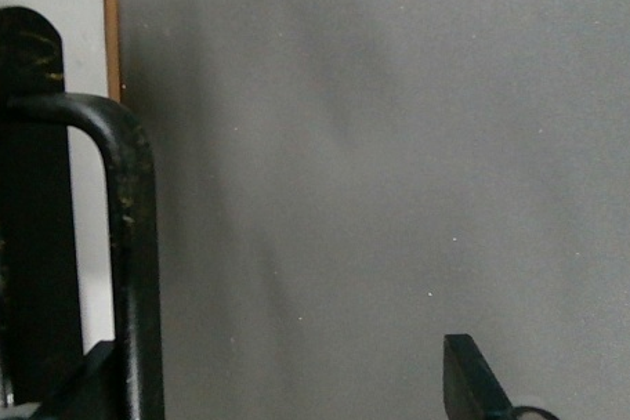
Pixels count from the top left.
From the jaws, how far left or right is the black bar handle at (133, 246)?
left by 4 centimetres
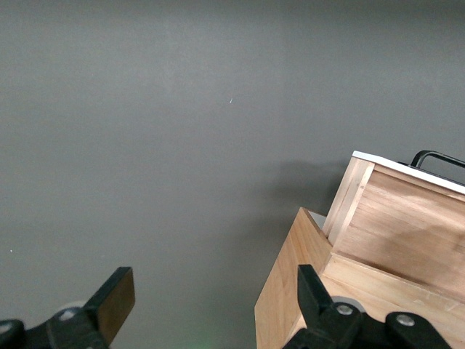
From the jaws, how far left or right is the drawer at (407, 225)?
right by 29 centimetres
